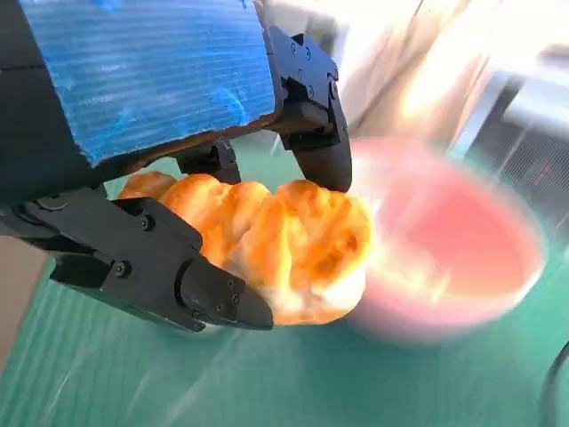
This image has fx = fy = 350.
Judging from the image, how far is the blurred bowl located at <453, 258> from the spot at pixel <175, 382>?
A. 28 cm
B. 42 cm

A.

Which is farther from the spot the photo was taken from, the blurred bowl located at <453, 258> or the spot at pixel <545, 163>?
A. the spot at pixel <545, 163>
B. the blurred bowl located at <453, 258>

A.

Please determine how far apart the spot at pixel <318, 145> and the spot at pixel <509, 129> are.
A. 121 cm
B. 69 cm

A.

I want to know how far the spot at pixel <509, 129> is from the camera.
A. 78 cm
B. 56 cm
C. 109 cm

C.

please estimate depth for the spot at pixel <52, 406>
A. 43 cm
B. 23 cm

B.

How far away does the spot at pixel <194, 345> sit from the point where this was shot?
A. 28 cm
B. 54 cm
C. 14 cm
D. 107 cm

A.

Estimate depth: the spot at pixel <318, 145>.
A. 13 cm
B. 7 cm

A.

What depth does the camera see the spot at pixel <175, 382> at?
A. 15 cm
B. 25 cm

B.

